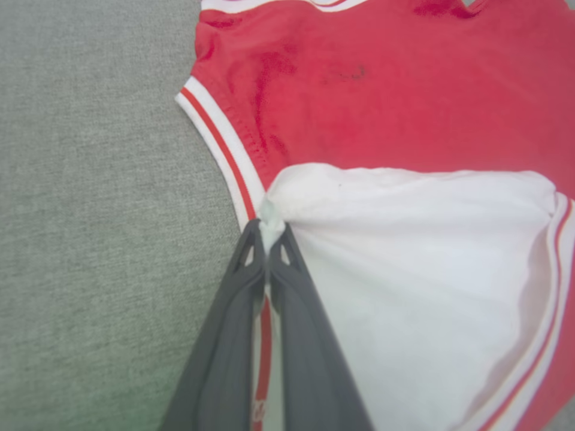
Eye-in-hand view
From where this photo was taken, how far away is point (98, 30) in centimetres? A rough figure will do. 17 cm
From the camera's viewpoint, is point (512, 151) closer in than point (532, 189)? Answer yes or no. No
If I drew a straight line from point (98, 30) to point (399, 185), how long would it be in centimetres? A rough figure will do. 20 cm
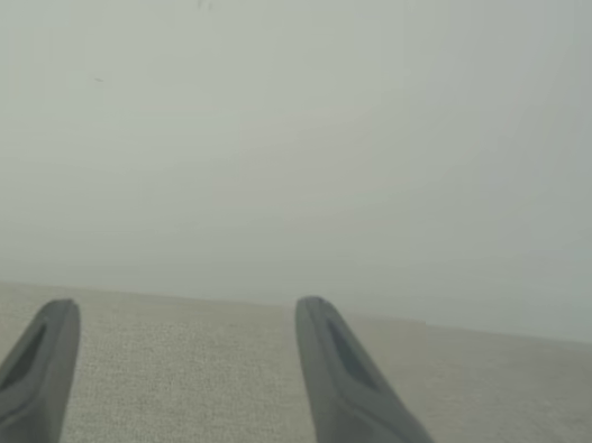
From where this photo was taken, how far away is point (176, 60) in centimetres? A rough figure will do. 60 cm
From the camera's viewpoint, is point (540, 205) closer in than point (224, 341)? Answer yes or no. No
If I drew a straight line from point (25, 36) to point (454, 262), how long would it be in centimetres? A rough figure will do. 57 cm
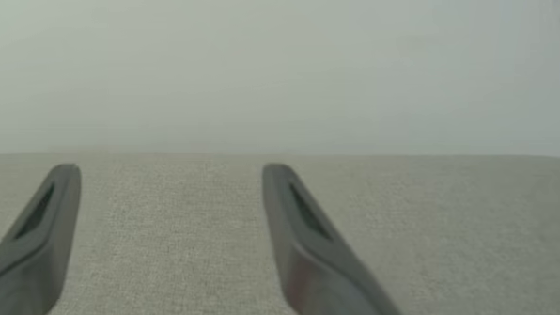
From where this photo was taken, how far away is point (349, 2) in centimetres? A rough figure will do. 58 cm
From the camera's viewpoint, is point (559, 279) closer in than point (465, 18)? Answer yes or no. Yes
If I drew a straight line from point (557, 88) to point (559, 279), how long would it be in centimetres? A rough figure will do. 38 cm
